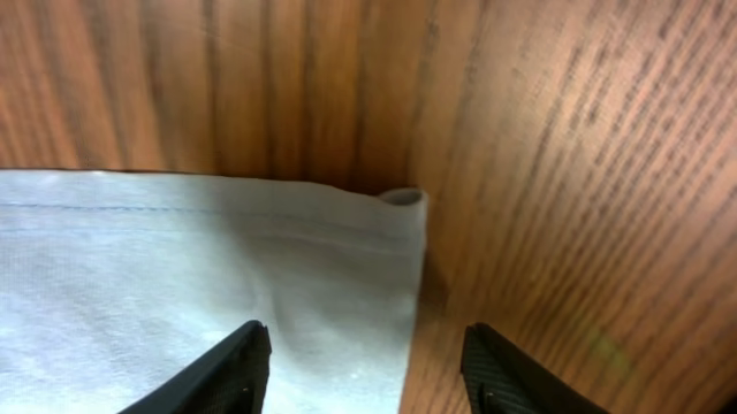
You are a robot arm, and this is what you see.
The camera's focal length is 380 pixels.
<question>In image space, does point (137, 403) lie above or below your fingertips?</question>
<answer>Below</answer>
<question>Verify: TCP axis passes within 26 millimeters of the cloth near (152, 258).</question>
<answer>No</answer>
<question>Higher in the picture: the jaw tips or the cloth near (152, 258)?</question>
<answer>The cloth near (152, 258)</answer>
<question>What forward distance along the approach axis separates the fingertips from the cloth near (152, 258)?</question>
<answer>12 millimeters</answer>
